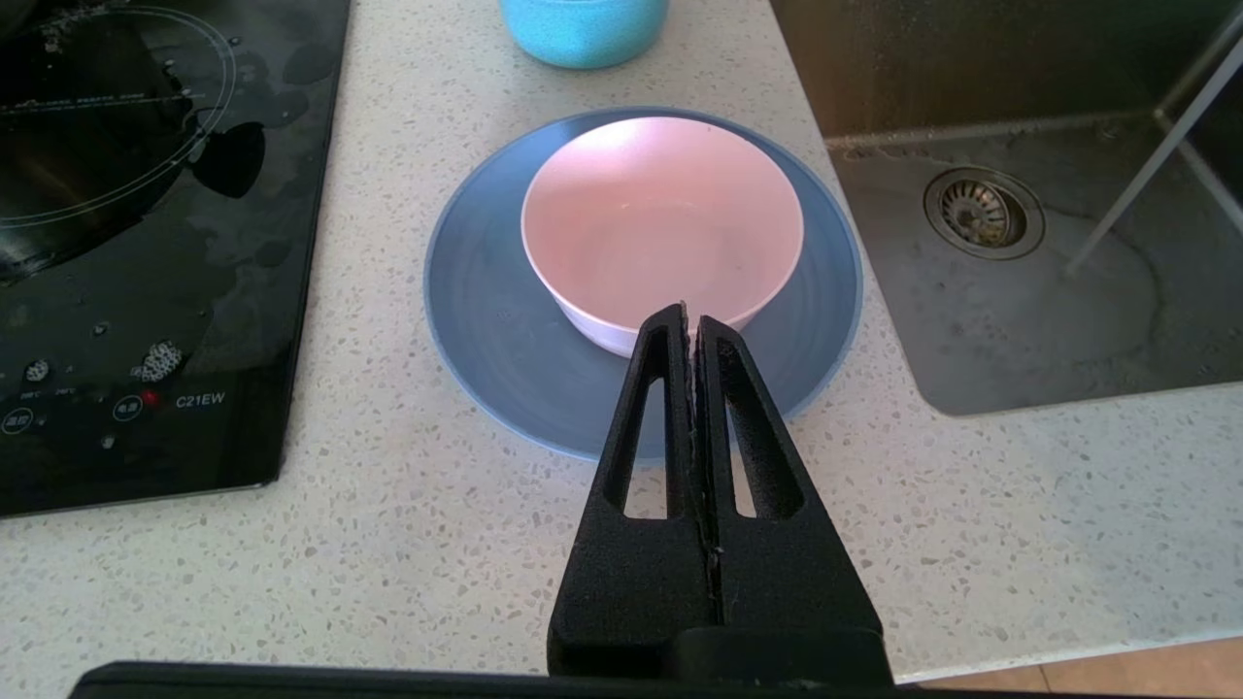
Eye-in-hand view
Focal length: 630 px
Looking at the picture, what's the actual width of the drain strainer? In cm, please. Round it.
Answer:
Maybe 11 centimeters.
